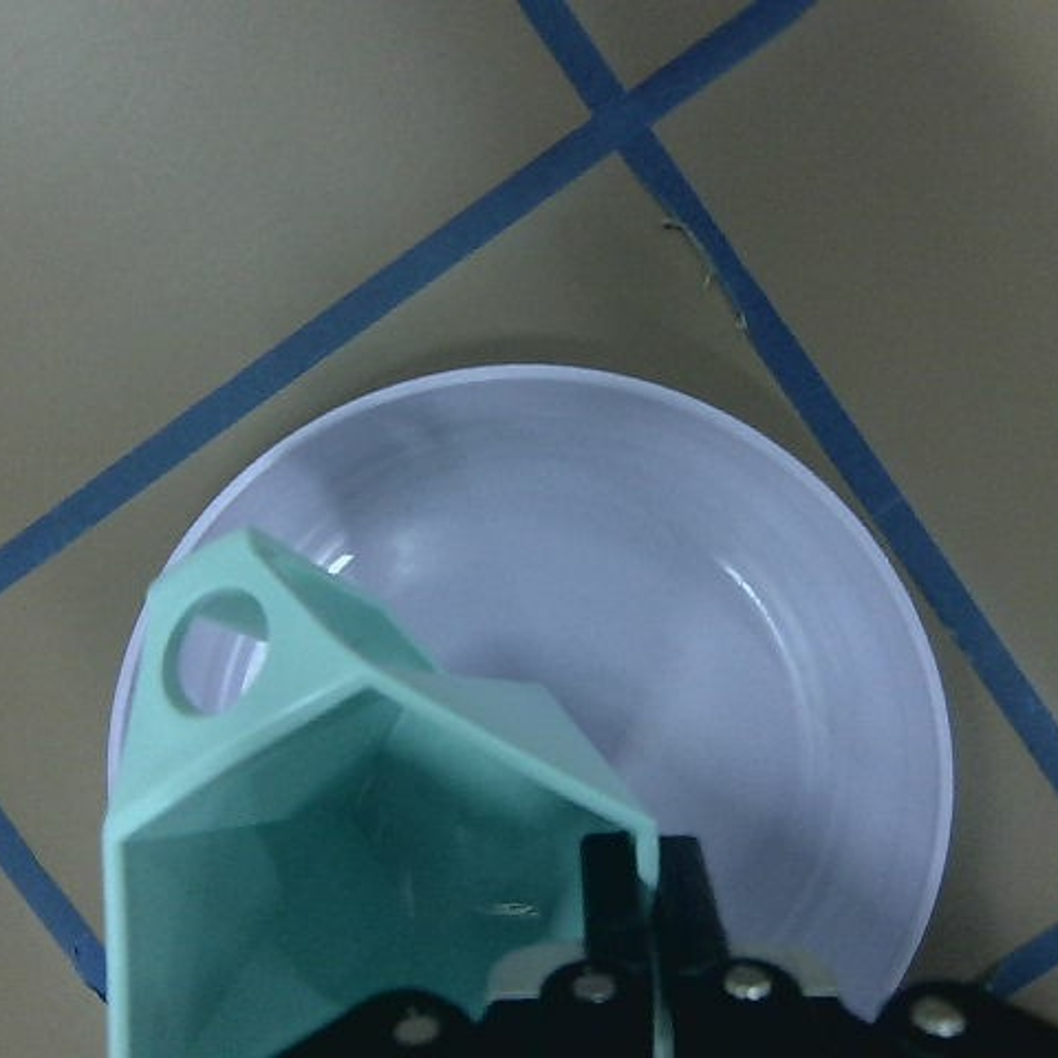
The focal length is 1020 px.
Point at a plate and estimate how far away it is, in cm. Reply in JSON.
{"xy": [583, 534], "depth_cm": 25.8}
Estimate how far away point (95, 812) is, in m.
0.272
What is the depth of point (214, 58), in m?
0.256
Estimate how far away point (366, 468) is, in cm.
24.9
